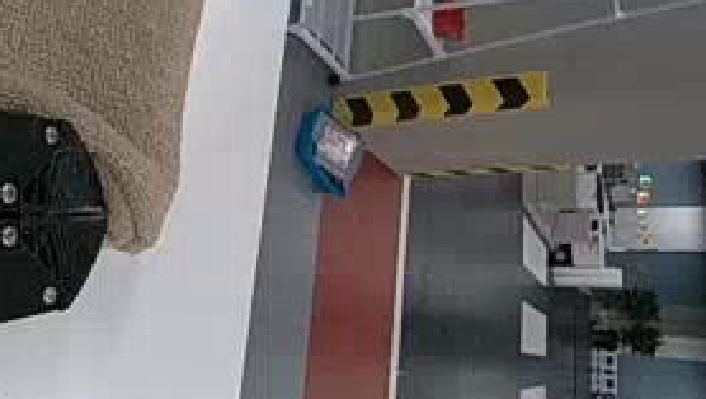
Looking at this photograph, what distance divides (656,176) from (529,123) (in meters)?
12.041

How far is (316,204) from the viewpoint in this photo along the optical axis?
7.206 feet

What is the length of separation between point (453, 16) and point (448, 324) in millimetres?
2336

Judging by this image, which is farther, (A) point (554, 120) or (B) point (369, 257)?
(B) point (369, 257)

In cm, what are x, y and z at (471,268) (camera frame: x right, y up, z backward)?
(87.2, -51.8, -426.7)

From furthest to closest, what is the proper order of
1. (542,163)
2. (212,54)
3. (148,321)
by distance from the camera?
(542,163) > (212,54) > (148,321)

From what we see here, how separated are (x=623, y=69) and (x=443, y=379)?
239.2 centimetres

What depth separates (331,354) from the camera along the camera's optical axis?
2279 mm

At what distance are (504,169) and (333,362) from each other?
1.174 meters

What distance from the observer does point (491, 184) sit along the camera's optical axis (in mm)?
4925

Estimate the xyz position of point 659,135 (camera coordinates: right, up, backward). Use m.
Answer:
(1.112, 0.232, -2.158)

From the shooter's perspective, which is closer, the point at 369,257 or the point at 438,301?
the point at 369,257

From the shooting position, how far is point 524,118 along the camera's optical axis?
6.814ft

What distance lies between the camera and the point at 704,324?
11877 millimetres

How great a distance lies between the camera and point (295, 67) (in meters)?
2.038

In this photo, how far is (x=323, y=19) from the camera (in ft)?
6.744

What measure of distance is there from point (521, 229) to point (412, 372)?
350.5cm

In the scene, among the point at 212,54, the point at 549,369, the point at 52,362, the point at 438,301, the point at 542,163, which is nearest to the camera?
the point at 52,362

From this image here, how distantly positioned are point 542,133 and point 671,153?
543mm

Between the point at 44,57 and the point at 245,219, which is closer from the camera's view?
the point at 44,57

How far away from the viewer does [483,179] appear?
4.693 metres

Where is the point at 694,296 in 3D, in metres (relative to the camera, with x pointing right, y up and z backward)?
(6.922, -1.984, -12.018)

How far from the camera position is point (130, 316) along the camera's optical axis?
0.274 metres
